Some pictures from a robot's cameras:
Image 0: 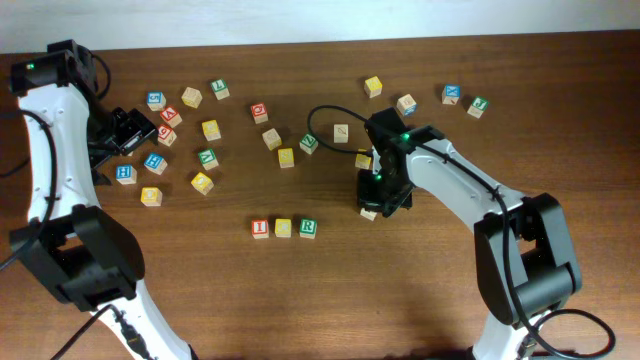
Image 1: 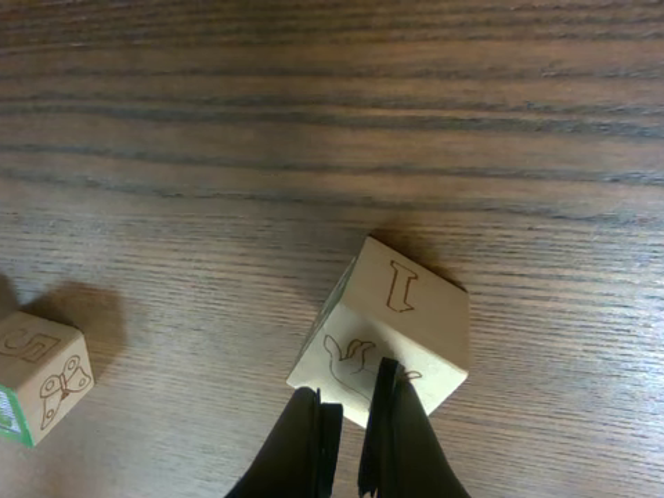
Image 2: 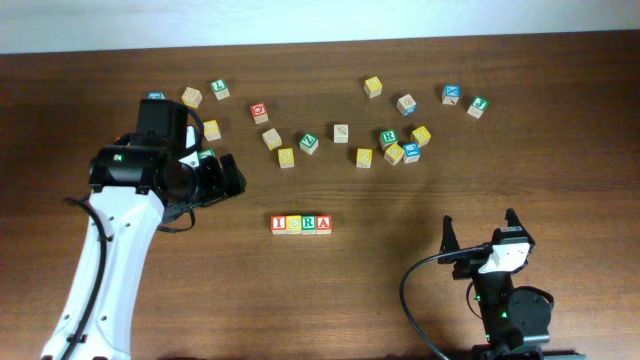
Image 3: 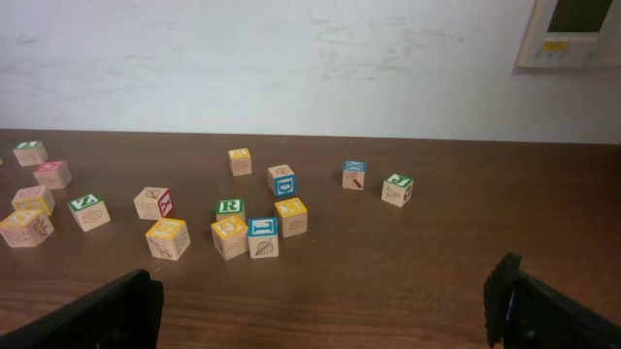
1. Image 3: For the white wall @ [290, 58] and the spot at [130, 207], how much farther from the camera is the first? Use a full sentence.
Relative to the camera, the white wall @ [290, 58] is deeper than the spot at [130, 207] by 15.4 cm.
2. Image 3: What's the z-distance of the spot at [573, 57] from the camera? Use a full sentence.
The spot at [573, 57] is at a depth of 52.3 cm.
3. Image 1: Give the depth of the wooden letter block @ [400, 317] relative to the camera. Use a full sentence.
The range from the camera to the wooden letter block @ [400, 317] is 9.6 cm.
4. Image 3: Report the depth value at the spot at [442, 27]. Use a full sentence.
The depth of the spot at [442, 27] is 53.9 cm.
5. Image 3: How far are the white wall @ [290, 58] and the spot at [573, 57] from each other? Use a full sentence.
A string stretched from the white wall @ [290, 58] to the spot at [573, 57] would measure 48.1 cm.
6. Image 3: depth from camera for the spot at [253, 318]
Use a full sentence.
The scene depth at the spot at [253, 318] is 27.6 cm.
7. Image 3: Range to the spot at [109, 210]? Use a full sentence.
The scene depth at the spot at [109, 210] is 41.5 cm.
